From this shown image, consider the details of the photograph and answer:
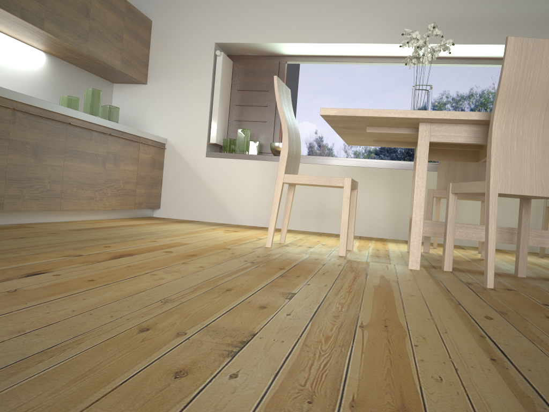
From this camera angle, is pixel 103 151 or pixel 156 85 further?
pixel 156 85

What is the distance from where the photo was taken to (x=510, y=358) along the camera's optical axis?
1.00m

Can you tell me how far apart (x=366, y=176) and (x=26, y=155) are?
2.79 meters

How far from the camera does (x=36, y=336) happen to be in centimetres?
91

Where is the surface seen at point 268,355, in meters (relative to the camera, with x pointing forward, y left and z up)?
(0.90, 0.01, -0.31)

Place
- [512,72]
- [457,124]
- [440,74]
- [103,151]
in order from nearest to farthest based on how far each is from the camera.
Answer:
[512,72] < [457,124] < [103,151] < [440,74]

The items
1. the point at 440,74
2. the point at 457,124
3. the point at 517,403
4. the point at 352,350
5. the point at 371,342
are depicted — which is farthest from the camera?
the point at 440,74

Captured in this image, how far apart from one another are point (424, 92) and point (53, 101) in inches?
122

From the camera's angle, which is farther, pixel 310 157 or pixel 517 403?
pixel 310 157

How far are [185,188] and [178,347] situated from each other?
3.94 meters

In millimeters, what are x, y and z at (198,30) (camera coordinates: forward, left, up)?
(4781, 763, 1618)

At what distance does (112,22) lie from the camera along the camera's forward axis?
4207 millimetres

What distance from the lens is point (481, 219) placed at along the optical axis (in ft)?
11.5

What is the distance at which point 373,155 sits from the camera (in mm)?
4798

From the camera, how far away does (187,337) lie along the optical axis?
969 mm

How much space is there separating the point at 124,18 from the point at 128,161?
1.36 m

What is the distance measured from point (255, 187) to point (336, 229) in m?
0.88

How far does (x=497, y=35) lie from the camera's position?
164 inches

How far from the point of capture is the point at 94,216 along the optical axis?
383 cm

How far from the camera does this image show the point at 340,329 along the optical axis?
1.13 m

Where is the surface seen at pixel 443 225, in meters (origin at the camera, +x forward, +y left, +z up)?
(2.73, -0.97, -0.19)

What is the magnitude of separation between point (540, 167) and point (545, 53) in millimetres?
459

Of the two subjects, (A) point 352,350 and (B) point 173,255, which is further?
(B) point 173,255
